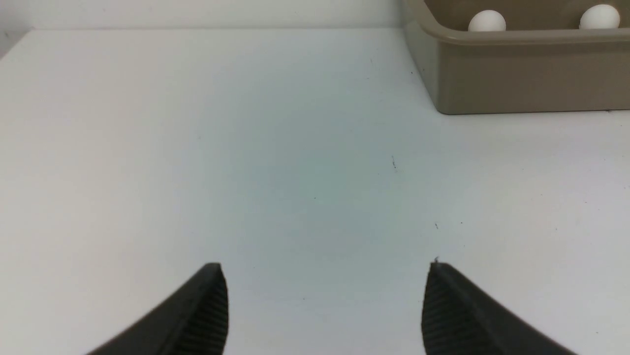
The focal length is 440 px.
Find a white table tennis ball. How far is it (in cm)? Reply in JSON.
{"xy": [488, 21], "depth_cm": 49.8}
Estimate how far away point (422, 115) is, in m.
0.42
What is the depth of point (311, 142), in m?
0.39
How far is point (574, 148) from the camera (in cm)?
38.5
